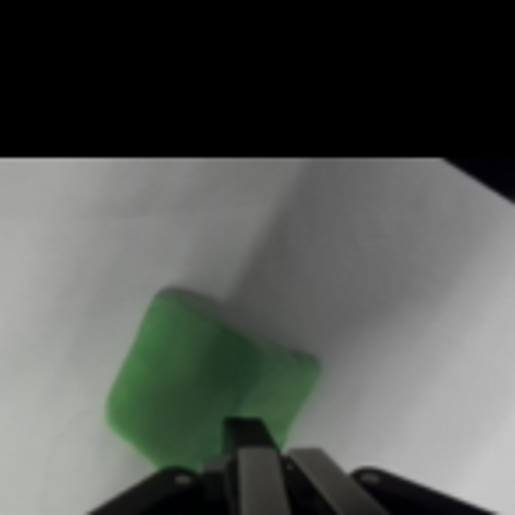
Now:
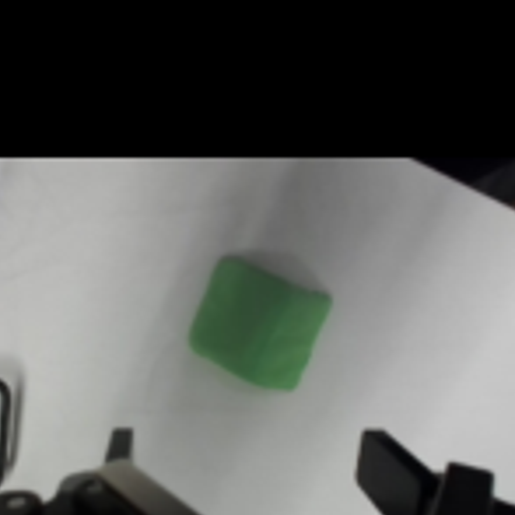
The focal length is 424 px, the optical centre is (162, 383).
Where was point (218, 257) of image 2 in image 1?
[153, 294]
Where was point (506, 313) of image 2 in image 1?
out of view
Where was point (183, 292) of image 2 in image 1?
[101, 339]
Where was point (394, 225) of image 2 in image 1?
[415, 264]
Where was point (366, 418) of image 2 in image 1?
out of view
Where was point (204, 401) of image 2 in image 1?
hidden
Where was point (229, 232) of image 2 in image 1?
[173, 255]
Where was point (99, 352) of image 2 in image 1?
out of view
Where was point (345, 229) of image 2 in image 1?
[344, 263]
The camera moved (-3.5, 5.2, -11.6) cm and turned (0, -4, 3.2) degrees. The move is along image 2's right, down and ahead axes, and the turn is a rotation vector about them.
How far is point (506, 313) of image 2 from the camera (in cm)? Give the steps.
Match in image 1: out of view, so can't triangulate
Depth by eye ≈ 34.8 cm
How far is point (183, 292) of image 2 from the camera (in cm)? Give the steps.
Match in image 1: (101, 339)
Lens distortion: small
Corrected for the turn = (101, 339) rotated by (0, 4, -3.2) degrees = (129, 342)
Disparity in x = 129 − 183 = -54 px
Pixels from centre = 129 − 162 = -33 px
Depth = (focal length × move right − pixels from centre × move ahead) / disparity = (424 × (-3.5) − (-33) × (-11.6)) / (-54) = (-1484 − 382.8) / (-54) = -1866.8 / (-54) = 34.6 cm
